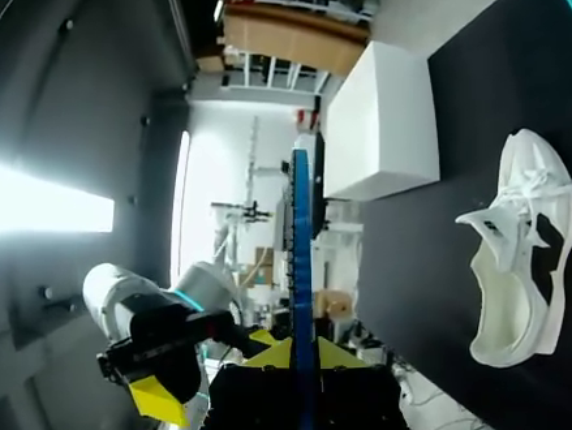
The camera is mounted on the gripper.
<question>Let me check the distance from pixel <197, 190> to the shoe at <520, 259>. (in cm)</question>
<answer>I'd say 480.4 cm.</answer>
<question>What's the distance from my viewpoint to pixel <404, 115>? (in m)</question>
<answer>I'd say 0.477 m.</answer>
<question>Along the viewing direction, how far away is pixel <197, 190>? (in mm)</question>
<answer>Approximately 4634 mm.</answer>
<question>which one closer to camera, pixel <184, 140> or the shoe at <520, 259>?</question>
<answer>The shoe at <520, 259> is nearer the lens.</answer>
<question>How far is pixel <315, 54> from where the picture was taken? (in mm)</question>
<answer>Somewhere near 3082 mm.</answer>
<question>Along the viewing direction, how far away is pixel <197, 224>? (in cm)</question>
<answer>I'd estimate 459.8 cm.</answer>
